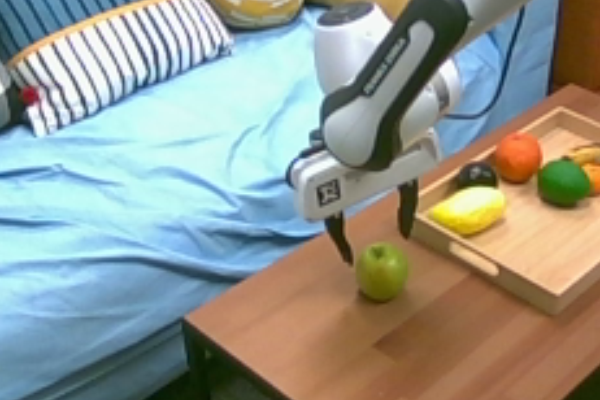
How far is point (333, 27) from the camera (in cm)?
115.6
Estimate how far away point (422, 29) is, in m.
0.99
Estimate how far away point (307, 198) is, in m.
1.26
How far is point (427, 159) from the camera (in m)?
1.32
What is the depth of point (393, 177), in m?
1.31
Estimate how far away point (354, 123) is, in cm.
108.0
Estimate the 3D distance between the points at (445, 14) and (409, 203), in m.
0.42
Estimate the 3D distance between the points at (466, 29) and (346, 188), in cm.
35.4
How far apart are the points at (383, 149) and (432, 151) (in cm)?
24.3
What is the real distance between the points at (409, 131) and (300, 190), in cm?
20.9
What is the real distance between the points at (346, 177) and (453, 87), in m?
0.20
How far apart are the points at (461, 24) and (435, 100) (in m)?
0.17
